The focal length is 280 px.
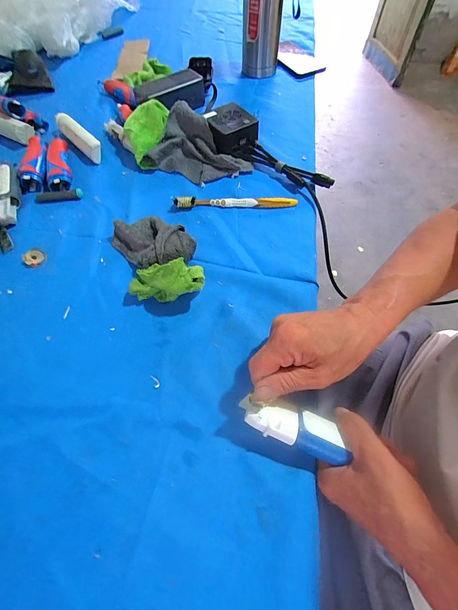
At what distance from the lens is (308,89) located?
1.994 feet

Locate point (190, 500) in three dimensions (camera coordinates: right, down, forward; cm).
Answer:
(-3.5, 17.5, 25.4)

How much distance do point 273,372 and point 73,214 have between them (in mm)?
381

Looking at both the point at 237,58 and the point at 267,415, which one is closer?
the point at 267,415

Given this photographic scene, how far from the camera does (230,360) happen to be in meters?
0.317

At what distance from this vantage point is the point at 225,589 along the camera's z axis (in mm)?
225

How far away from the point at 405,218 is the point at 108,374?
1.355 meters

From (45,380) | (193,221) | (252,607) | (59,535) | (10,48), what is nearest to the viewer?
(252,607)

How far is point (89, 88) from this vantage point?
0.618 m

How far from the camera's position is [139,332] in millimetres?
336

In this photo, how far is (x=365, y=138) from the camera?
152.4 centimetres

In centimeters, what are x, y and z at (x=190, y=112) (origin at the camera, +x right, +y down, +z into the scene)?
(-6.3, -31.6, 46.4)

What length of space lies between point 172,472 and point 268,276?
0.804 ft

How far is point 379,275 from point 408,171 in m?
1.446

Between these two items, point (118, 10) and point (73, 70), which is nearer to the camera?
point (73, 70)

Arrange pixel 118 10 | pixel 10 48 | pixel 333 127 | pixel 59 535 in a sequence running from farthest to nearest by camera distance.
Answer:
pixel 333 127, pixel 118 10, pixel 10 48, pixel 59 535

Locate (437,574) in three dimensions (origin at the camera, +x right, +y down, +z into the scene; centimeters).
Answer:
(13.8, 17.9, 18.8)

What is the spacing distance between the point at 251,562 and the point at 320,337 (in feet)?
0.633

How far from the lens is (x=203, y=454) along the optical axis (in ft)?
0.896

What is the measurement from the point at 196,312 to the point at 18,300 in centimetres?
22.8

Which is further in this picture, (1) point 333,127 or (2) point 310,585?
(1) point 333,127

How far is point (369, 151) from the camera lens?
145.5 cm

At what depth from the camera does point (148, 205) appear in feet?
1.437
